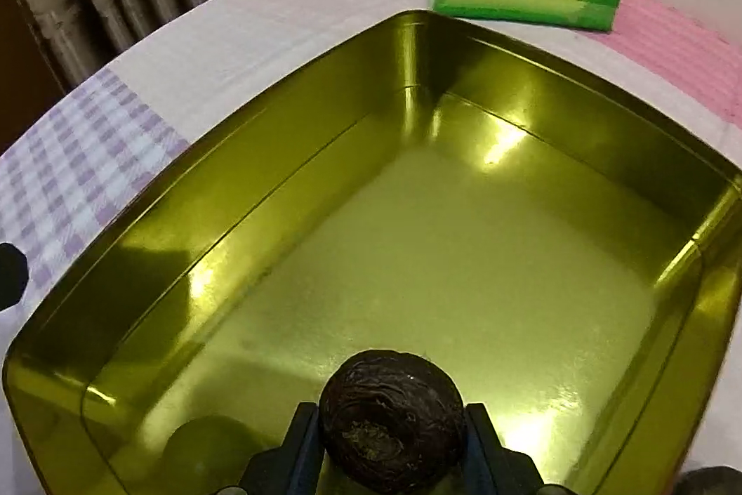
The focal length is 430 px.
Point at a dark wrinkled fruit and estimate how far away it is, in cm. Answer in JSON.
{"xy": [392, 431], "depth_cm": 10.2}
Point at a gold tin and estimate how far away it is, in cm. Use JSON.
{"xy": [736, 220], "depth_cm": 12.1}
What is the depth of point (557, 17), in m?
0.235
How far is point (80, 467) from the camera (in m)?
0.113
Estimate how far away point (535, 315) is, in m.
0.151
